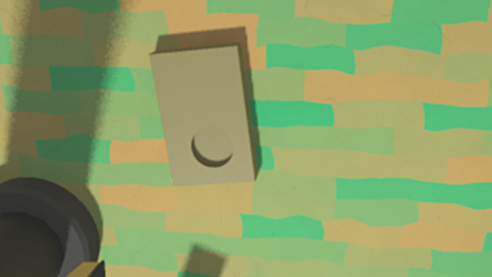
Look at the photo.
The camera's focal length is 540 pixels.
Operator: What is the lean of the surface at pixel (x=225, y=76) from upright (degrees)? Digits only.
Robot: 90
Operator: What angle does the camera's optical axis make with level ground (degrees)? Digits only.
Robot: 70
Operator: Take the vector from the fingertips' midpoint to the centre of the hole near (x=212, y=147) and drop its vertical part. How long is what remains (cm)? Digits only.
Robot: 8
